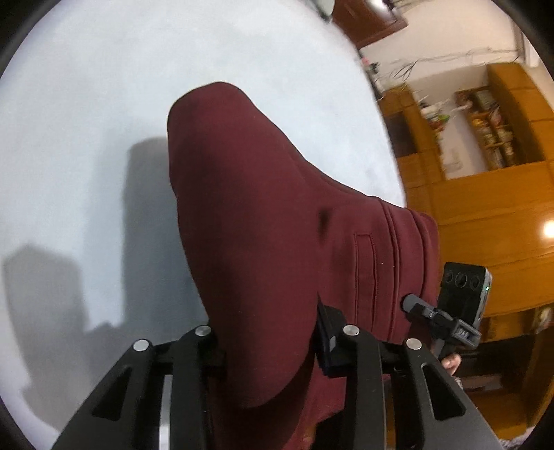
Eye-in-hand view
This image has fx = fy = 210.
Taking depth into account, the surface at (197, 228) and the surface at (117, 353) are 12 cm apart.
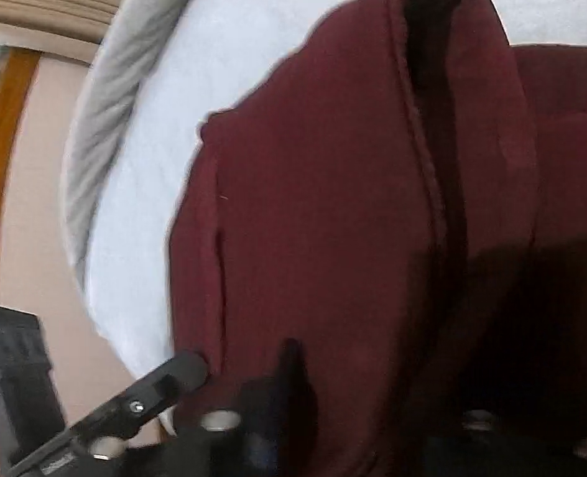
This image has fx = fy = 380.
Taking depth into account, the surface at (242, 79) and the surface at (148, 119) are 29 cm apart.
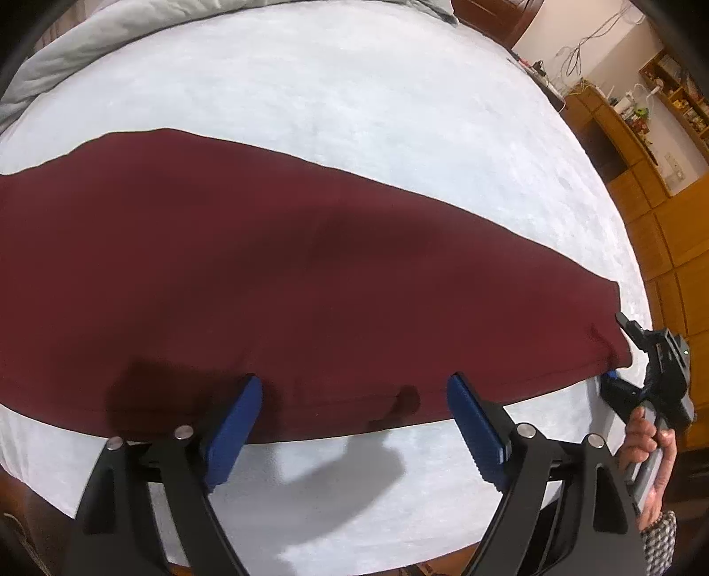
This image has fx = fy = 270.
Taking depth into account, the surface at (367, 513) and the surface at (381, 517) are 1 cm apart.
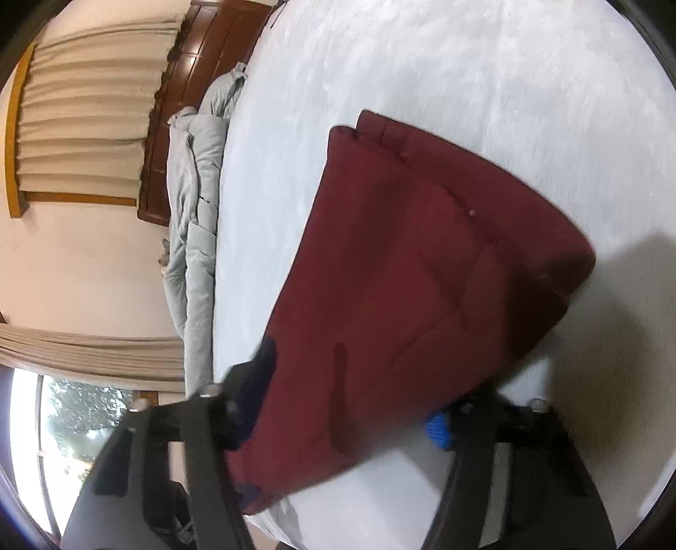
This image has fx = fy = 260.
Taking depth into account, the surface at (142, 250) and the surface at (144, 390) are 112 cm apart.
